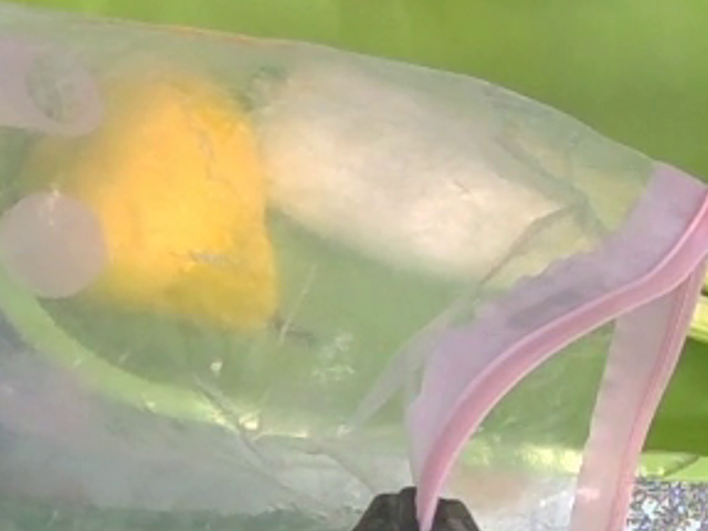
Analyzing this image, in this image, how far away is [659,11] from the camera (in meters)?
0.454

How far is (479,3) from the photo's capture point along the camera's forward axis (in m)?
0.421

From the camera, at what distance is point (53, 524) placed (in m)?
0.327

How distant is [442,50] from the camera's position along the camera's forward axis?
413mm

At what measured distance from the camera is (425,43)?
411 mm

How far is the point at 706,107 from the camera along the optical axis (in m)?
0.456

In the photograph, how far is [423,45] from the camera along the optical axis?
41.0 cm

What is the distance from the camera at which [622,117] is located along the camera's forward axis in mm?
438
